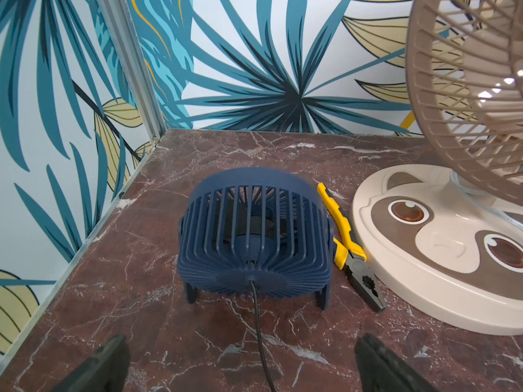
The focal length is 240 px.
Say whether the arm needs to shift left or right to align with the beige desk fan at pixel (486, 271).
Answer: right
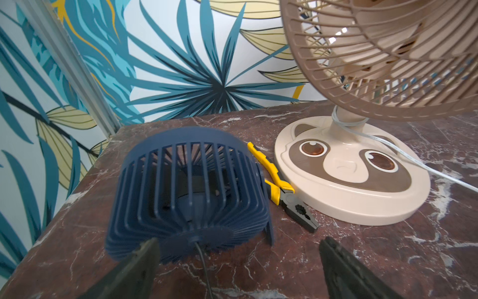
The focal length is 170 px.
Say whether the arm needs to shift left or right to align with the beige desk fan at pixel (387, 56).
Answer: right
